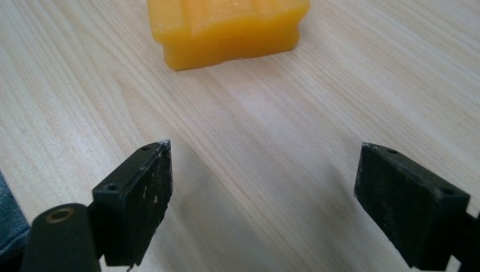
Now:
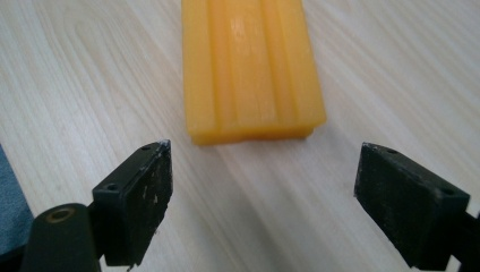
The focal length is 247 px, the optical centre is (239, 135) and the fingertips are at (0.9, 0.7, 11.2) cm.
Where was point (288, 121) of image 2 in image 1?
[265, 11]
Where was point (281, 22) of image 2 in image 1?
out of view
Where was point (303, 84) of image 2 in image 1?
out of view
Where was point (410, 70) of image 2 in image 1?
out of view
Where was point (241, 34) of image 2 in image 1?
out of view
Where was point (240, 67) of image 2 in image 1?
out of view
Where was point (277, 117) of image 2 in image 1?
[253, 7]
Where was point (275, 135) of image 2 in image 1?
[257, 42]
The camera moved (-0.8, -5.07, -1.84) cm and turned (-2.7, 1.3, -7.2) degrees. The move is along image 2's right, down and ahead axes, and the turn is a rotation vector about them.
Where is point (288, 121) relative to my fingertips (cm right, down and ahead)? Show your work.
In image 1: (265, 11)
Lens distortion: small
Without the rotation = (265, 11) rotated by (2.7, -1.3, 7.2) degrees = (276, 1)
Shift in y = 1 − 121 = -120 px
Pixels from centre = 1 − 135 = -134 px
Depth = (focal length × move down − pixels from centre × move ahead) ÷ shift = (247 × (-5.07) − (-134) × (-1.84)) ÷ (-120) = (-1252.29 − 246.56) ÷ (-120) = -1498.85 ÷ (-120) = 12.5 cm
Right of the camera = (x − centre x) × depth ÷ focal length = (288 − 239) × 12.5 ÷ 247 = 2.5 cm
Down from the camera = (y − centre y) × depth ÷ focal length = (121 − 135) × 12.5 ÷ 247 = -0.7 cm
From the fingertips = (right, down, depth) − fingertips = (2.5, -0.7, 12.5) − (0.9, 0.7, 11.2) = (1.6, -1.4, 1.3) cm
Between the fingers? no
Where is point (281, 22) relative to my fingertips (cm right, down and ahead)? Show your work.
In image 1: out of view, so can't triangulate
Depth ≈ 14.1 cm
Right of the camera = (x − centre x) × depth ÷ focal length = (281 − 239) × 14.1 ÷ 247 = 2.4 cm
Down from the camera = (y − centre y) × depth ÷ focal length = (22 − 135) × 14.1 ÷ 247 = -6.5 cm
From the fingertips = (right, down, depth) − fingertips = (2.4, -6.5, 14.1) − (0.9, 0.7, 11.2) = (1.5, -7.2, 2.9) cm
Between the fingers? no
